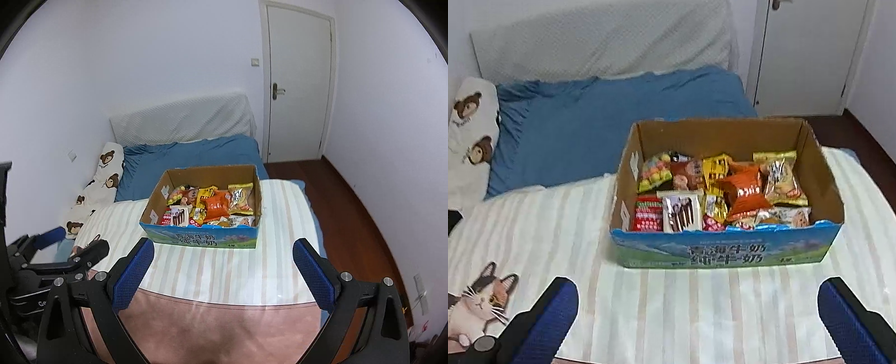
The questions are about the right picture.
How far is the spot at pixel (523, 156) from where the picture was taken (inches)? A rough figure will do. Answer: It's about 47 in away.
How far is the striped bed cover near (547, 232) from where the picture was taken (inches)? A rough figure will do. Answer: It's about 20 in away.
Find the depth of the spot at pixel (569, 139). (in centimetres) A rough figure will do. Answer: Roughly 126 cm from the viewpoint.
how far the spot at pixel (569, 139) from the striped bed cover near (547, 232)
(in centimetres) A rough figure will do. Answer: Somewhere around 83 cm.
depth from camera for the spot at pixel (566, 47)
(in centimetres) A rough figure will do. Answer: That's 152 cm.
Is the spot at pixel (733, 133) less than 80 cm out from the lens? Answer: yes
